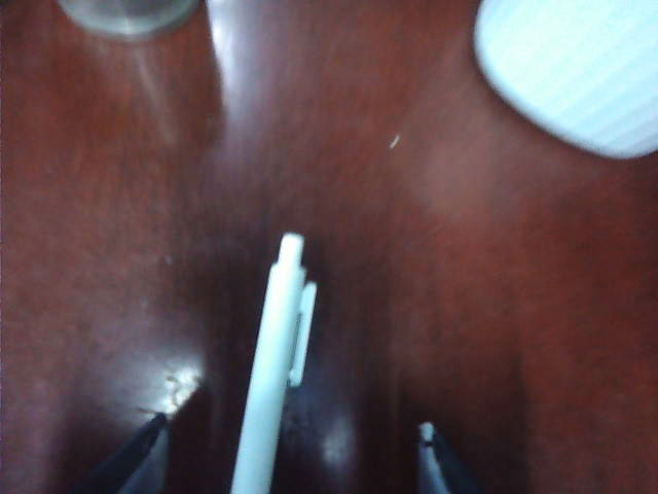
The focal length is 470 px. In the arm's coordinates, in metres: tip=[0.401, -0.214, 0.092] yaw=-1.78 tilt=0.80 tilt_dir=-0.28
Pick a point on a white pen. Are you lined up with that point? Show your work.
White pen: at (270, 382)
Going straight down, the gripper lands at: (294, 422)
Error right in the picture ≈ -0.006 m
Error up in the picture ≈ 0.011 m
Picture right, in the arm's axes = (cos(yaw), sin(yaw)) = (cos(-1.78), sin(-1.78)) = (-0.208, -0.978)
Picture up, in the arm's axes = (-sin(yaw), cos(yaw)) = (0.978, -0.208)
Move = error right * picture right + error up * picture up = -0.006 * (-0.208, -0.978) + 0.011 * (0.978, -0.208) = (0.012, 0.004) m
Target = tip + move = (0.401, -0.214) + (0.012, 0.004) = (0.413, -0.210) m
Distance to move = sqrt(0.012^2 + 0.004^2) = 0.013 m
Lined up (within 0.02 m)? 0.013 < 0.02, so yes
